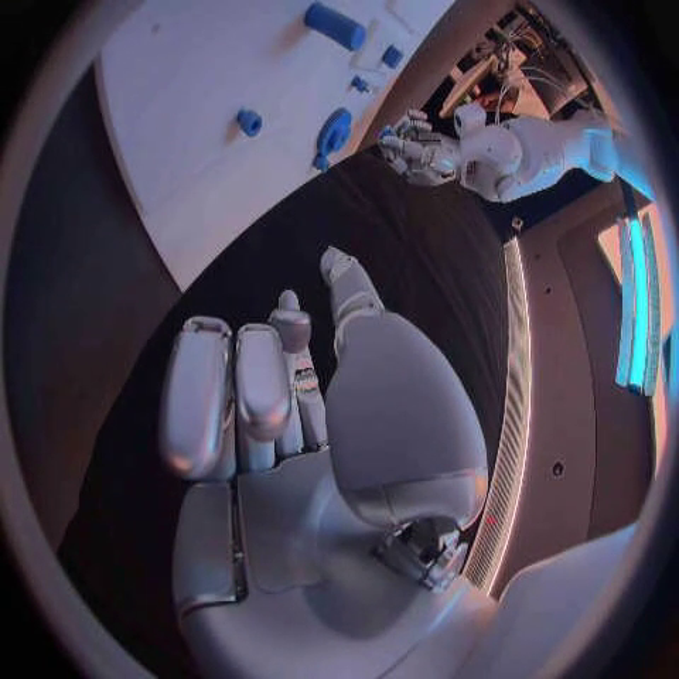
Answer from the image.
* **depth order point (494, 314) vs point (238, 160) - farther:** point (494, 314)
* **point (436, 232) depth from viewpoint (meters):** 1.046
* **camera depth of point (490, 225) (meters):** 1.671
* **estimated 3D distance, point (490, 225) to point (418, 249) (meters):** 1.753
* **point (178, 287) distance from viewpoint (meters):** 0.162
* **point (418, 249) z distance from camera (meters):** 0.923
